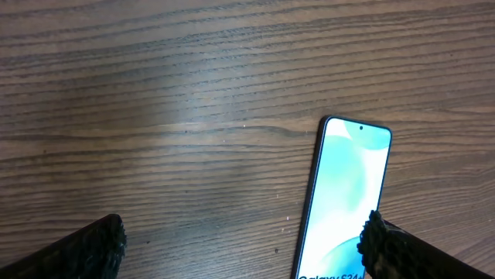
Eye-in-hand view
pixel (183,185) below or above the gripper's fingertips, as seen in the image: above
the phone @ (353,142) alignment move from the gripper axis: 9.1cm right, 2.5cm down
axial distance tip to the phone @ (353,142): 12.4cm
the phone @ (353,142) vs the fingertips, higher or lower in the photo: higher
